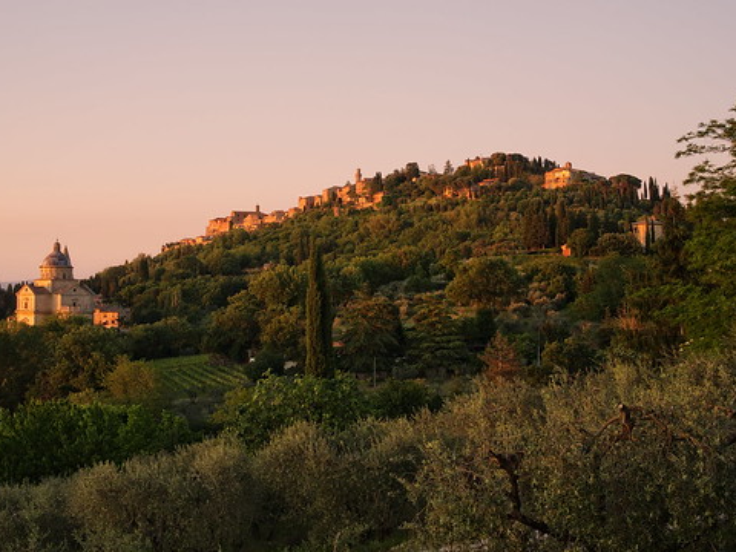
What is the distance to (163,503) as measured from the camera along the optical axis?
1010 centimetres

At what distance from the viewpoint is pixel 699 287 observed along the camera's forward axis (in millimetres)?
18200

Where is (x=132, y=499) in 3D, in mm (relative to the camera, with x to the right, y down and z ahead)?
(-3437, 3259, 10089)

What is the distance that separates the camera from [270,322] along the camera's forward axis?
49.9m

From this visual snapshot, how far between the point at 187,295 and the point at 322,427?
2612 inches

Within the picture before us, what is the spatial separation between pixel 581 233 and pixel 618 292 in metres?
22.1

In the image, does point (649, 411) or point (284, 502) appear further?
point (284, 502)

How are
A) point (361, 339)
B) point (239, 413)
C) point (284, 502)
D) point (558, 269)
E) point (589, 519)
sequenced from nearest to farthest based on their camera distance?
point (589, 519) → point (284, 502) → point (239, 413) → point (361, 339) → point (558, 269)

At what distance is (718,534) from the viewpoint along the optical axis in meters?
5.69

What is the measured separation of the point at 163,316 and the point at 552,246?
41.0 metres

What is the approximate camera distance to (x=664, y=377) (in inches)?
475

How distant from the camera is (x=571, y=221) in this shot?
75.9m

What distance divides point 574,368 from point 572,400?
22217 millimetres

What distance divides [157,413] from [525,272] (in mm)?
38673

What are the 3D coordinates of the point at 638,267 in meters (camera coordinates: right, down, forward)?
(17.10, -0.53, 45.76)

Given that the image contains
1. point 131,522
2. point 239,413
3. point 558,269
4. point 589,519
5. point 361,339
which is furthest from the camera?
point 558,269

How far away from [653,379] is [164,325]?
165ft

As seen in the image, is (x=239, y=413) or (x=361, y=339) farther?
(x=361, y=339)

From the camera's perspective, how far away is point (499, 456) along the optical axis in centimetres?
541

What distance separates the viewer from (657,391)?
9.24m

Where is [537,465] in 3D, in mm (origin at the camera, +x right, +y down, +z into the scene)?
(1373, 1541, 5822)

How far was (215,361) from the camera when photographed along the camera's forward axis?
166 feet

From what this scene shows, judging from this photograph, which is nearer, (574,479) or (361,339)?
(574,479)
